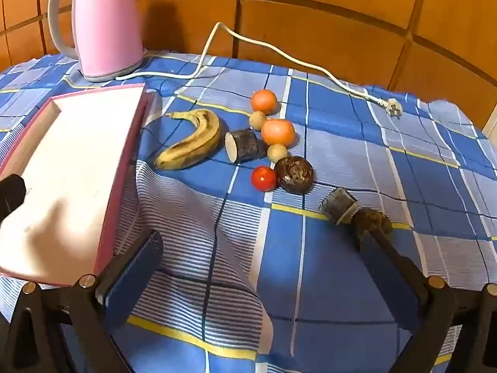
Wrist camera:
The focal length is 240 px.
Q1. Splitting the image with a vertical line between the banana and the pink electric kettle, is the banana in the left or right part?
A1. Right

Q2. A person facing the same way as the camera: which side of the small red tomato seen at x=262, y=177 is the pink electric kettle on for them, left or right?
A2. Left

Q3. Ranking the objects by how close they appear to the image's bottom edge, closest first, does the small red tomato seen at x=262, y=177 rank above the pink electric kettle?
A3. Yes

